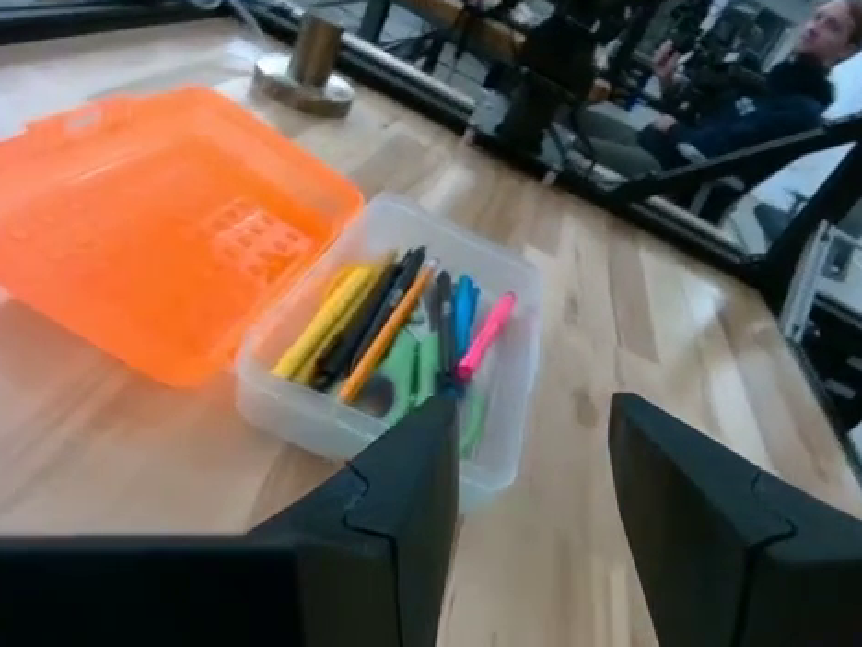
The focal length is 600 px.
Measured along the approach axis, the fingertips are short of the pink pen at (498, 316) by 27.0 cm.
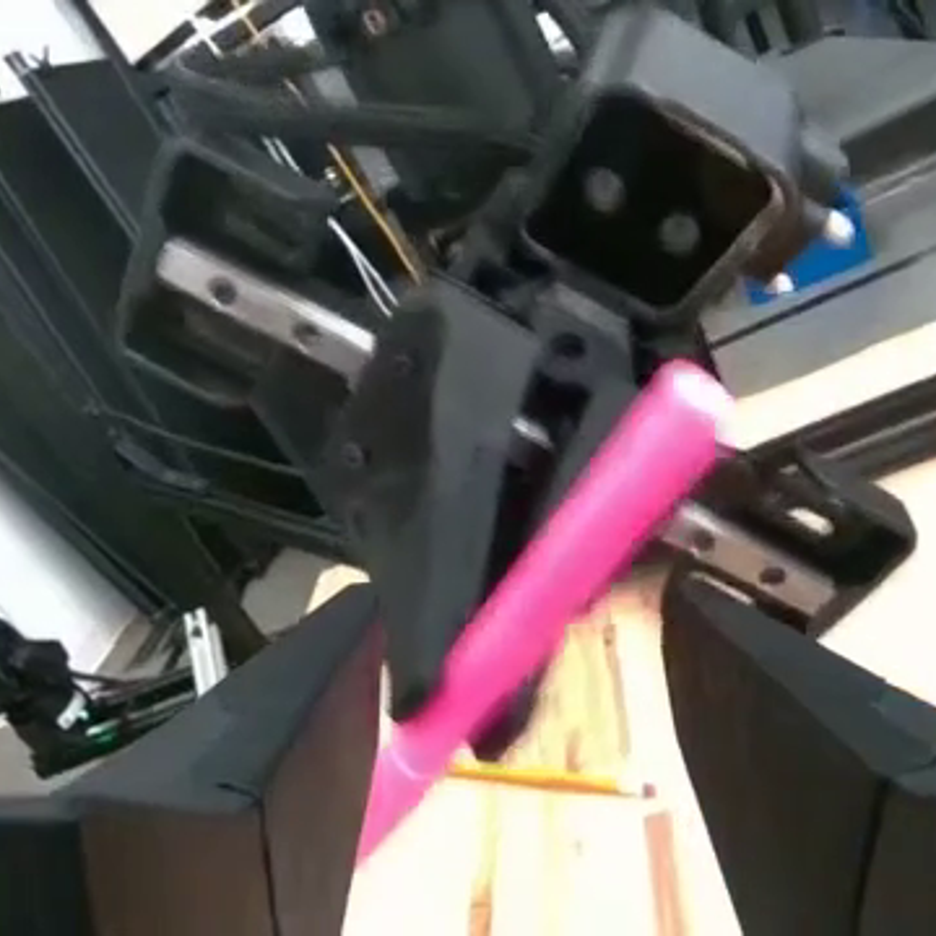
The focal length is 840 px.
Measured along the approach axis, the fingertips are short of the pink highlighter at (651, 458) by 0.8 cm.
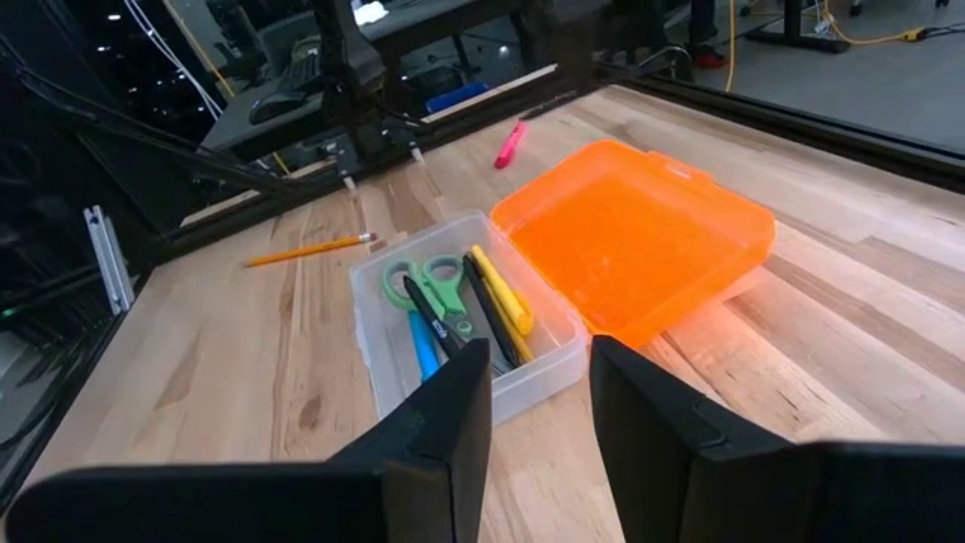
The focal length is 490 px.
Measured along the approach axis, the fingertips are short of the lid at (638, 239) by 27.7 cm.
